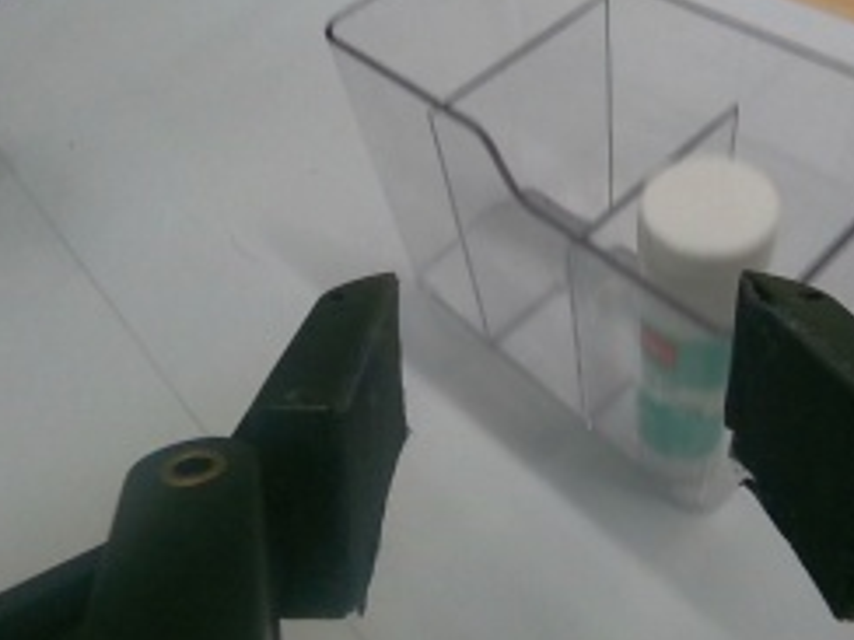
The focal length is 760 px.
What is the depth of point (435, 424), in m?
0.233
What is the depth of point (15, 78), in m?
0.381
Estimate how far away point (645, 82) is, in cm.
20.4
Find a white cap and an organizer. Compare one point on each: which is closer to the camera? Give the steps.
White cap: at (708, 204), depth ≈ 14.3 cm
Organizer: at (540, 75), depth ≈ 19.6 cm
Compare the depths: 14.3 < 19.6
Answer: white cap
